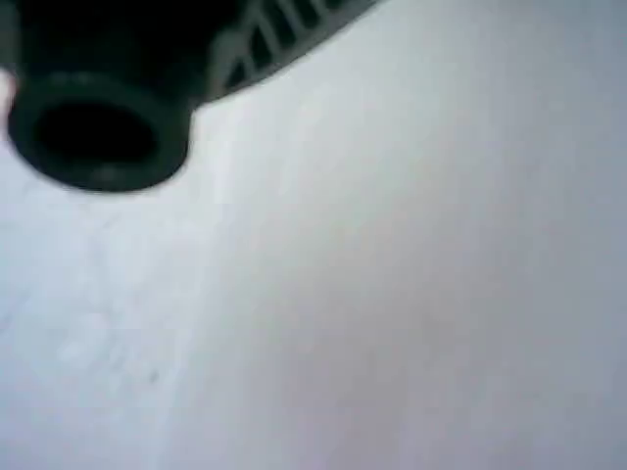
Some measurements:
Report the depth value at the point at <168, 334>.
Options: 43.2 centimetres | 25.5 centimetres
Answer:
25.5 centimetres
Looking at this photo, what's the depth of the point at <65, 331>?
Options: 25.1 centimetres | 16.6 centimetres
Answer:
25.1 centimetres
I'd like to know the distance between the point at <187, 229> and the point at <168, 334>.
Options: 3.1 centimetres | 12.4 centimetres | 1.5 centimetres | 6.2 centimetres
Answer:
6.2 centimetres
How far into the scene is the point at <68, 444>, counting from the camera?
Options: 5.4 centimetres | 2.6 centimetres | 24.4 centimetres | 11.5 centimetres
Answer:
24.4 centimetres
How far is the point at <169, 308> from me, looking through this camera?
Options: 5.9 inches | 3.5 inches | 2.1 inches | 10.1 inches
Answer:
10.1 inches
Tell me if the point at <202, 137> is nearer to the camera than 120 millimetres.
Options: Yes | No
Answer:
No
